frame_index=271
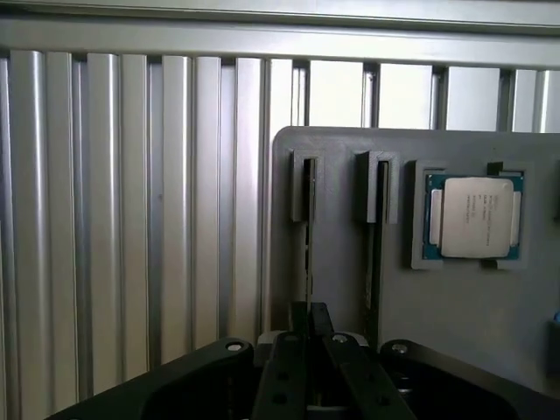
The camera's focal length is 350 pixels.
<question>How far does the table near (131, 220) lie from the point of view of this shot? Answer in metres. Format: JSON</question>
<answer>{"estimate_m": 0.192}</answer>
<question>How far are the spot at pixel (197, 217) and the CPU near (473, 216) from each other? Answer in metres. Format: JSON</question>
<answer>{"estimate_m": 0.148}</answer>
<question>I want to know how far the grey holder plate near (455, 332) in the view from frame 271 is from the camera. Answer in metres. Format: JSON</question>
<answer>{"estimate_m": 0.196}</answer>
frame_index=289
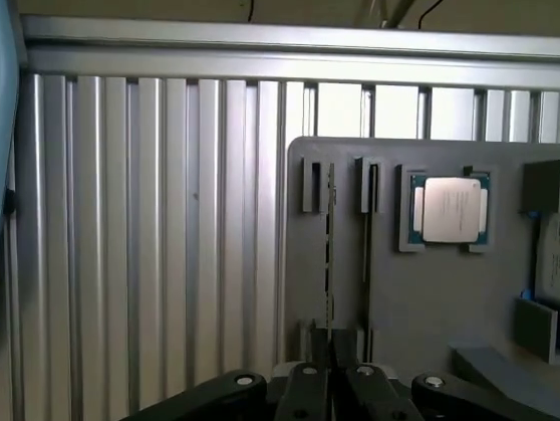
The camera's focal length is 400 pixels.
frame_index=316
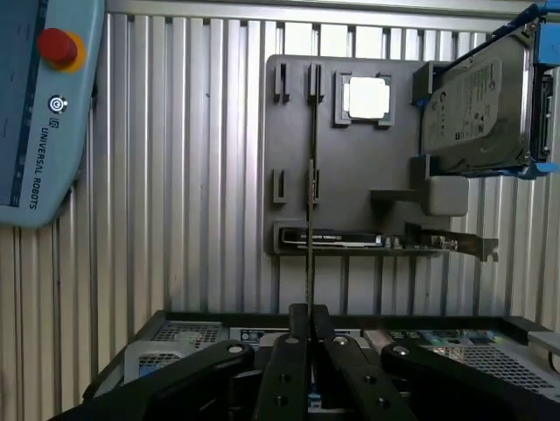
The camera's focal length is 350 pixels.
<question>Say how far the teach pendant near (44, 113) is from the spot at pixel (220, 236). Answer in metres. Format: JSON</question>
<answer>{"estimate_m": 0.209}</answer>
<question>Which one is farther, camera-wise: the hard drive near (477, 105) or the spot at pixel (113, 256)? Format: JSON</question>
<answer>{"estimate": "spot at pixel (113, 256)"}</answer>
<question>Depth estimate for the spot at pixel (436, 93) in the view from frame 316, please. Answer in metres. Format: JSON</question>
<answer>{"estimate_m": 0.348}</answer>
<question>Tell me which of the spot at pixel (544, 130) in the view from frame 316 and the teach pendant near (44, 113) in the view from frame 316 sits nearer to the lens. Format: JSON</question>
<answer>{"estimate": "spot at pixel (544, 130) in the view from frame 316"}</answer>
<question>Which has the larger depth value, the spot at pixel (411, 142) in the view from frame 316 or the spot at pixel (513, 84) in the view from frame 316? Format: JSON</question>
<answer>{"estimate": "spot at pixel (411, 142) in the view from frame 316"}</answer>
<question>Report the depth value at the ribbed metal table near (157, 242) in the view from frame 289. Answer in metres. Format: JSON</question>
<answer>{"estimate_m": 0.275}</answer>
